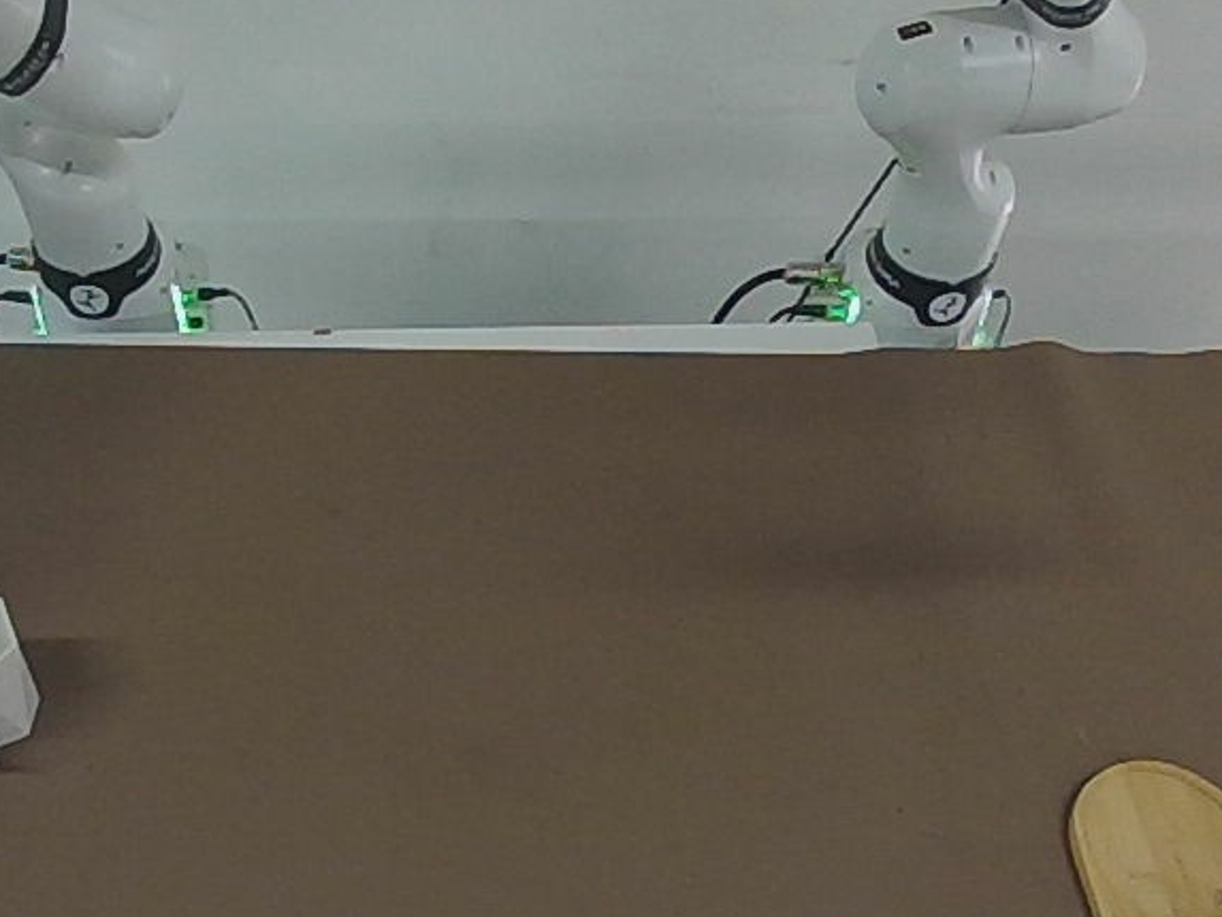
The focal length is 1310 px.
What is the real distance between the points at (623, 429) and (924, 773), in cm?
40.6
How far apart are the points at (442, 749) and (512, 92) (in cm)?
105.8
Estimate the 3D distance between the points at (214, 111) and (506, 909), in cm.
123.5
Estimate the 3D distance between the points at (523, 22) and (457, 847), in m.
1.130
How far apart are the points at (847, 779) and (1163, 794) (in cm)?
22.9
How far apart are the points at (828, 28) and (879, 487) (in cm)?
79.9
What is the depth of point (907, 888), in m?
0.938
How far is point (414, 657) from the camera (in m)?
1.043
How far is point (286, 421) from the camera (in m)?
1.193
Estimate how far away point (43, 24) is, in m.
1.016
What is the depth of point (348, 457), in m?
1.167
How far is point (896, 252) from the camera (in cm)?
129.4
